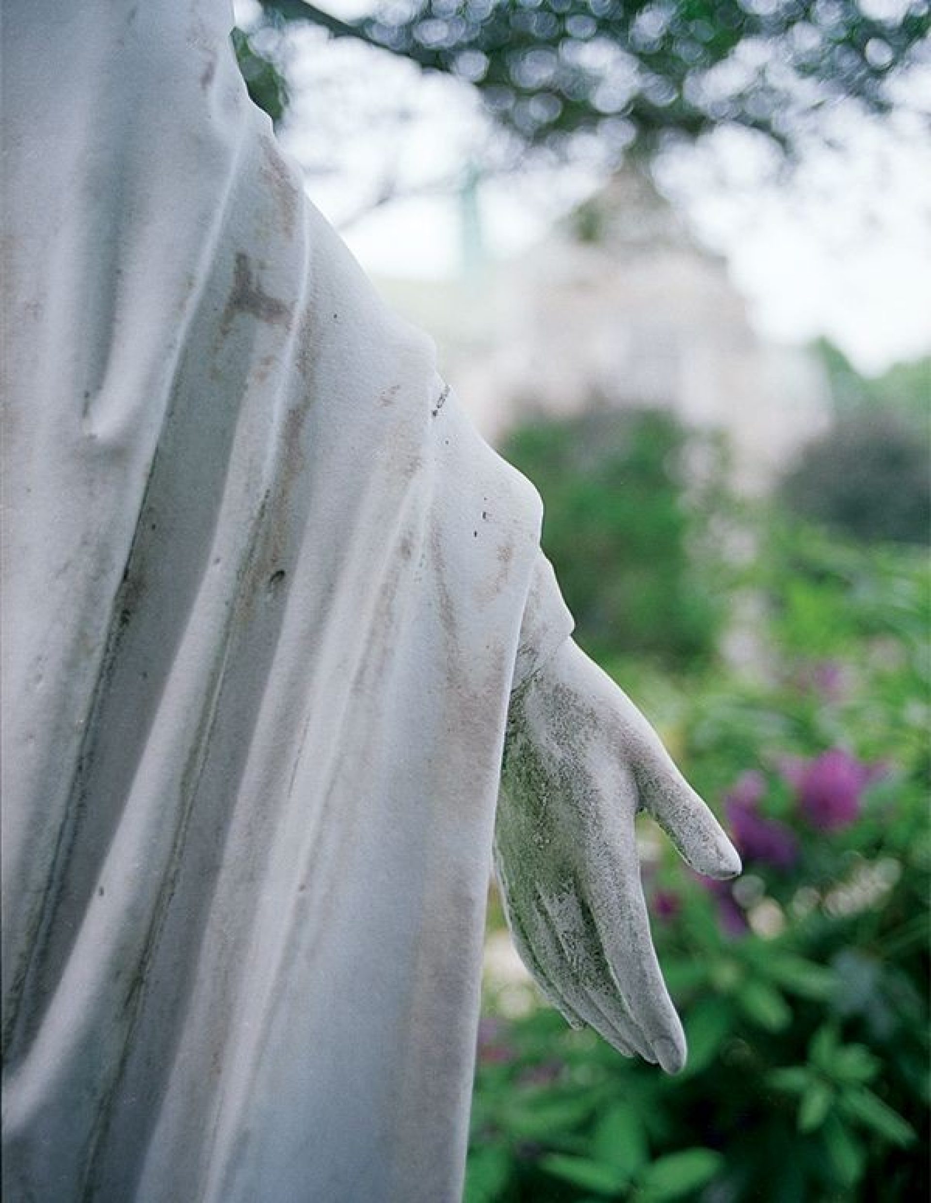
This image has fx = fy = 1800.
What is the distance between the purple flower at [758, 826] and the magenta blossom at [830, 787], measured point to point? Reply in plain English. -> That's roughly 0.10 metres.
Can you tell if the surface at [171, 272] is more than 2.4 metres away from the camera? (Y/N) -> N.
Tell me the distance from the viewpoint to the magenta blossom at [830, 787]. Reply in plain English. -> I'd estimate 2.10 metres.
the purple flower at [758, 826] further than 5 metres from cam
(Y/N) -> N.
Tell me the distance between the camera and the surface at [104, 643]. Reply in plain English. -> Depth: 1.19 metres.
How far from the surface at [104, 643] is the surface at [171, 272]? Reply in plain English. -> It comes to 0.25 metres.
Give me the range from the camera to the surface at [395, 492]. Reply in plain English. -> Around 1.24 metres.
